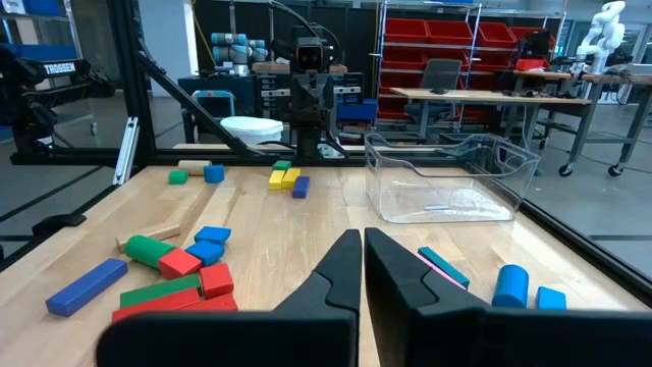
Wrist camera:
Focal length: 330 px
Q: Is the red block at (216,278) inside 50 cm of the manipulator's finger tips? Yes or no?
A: Yes.
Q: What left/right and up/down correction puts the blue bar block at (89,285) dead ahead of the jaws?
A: Left 26.0 cm, down 16.2 cm.
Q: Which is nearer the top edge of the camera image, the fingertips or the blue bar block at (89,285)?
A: The fingertips.
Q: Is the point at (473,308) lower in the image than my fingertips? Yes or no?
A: Yes.
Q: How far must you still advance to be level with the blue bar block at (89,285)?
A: Roughly 18.5 cm.
